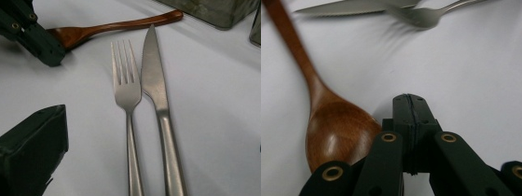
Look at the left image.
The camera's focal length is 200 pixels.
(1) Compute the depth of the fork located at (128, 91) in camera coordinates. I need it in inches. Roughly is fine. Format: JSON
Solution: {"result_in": 7}
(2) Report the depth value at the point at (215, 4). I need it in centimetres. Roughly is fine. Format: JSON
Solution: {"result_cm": 20}
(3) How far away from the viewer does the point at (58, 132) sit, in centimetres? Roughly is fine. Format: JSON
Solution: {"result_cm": 8}
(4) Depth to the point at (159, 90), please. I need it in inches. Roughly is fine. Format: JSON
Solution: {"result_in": 7}
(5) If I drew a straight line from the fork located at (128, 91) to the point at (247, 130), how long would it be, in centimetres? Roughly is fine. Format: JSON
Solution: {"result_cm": 10}
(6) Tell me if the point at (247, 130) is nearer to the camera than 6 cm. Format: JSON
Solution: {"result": false}
